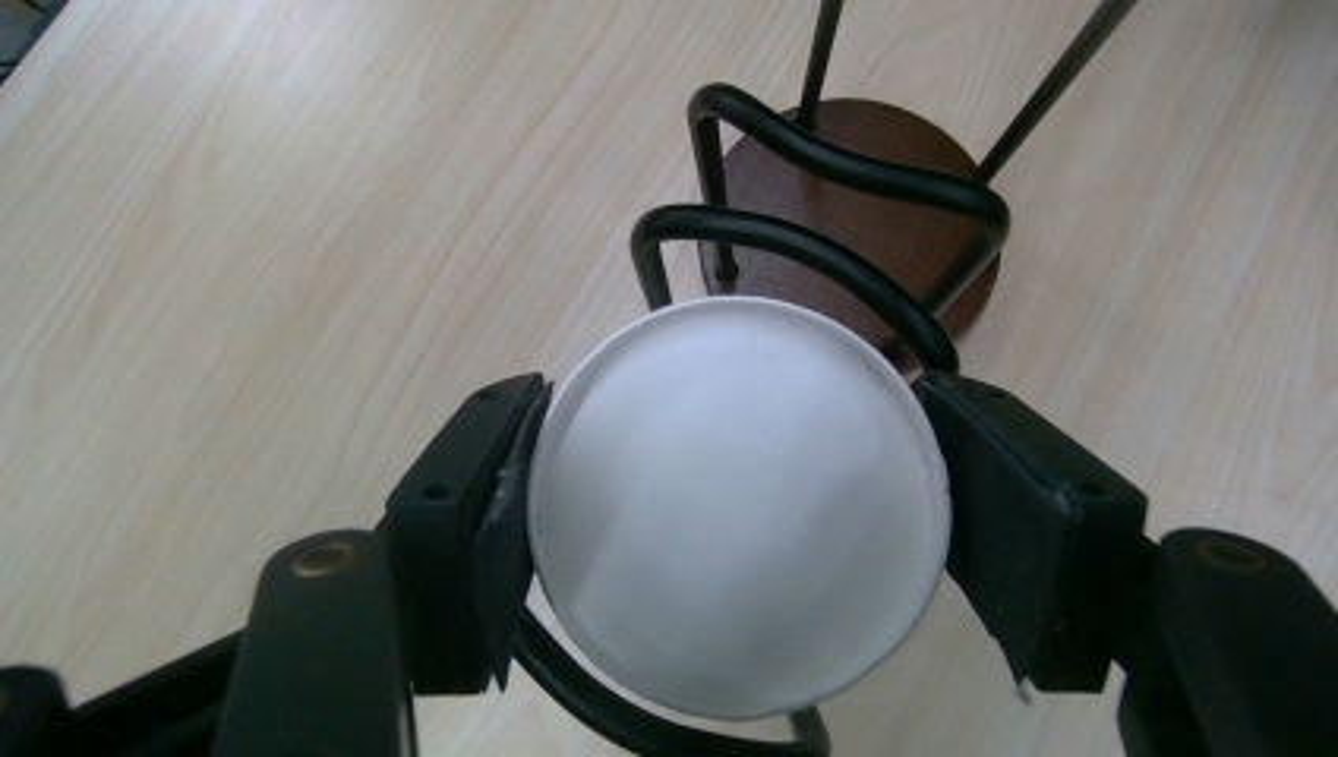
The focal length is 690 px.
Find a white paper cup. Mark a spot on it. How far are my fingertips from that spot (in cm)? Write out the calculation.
Where the fingertips would meet: pixel (728, 424), depth ≈ 11.4 cm
White paper cup: pixel (740, 512), depth ≈ 8.5 cm
Forward = object depth - fingertip depth = 8.5 - 11.4 = -2.9 cm
Right of the fingertips ≈ -0.1 cm
Down from the fingertips ≈ 0.9 cm
Distance = sqrt(forward^2 + right^2 + down^2) = sqrt((-2.9)^2 + (-0.1)^2 + 0.9^2) = 3.0 cm
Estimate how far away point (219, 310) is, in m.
0.271
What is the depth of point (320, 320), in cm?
26.7
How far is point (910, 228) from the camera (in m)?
0.242
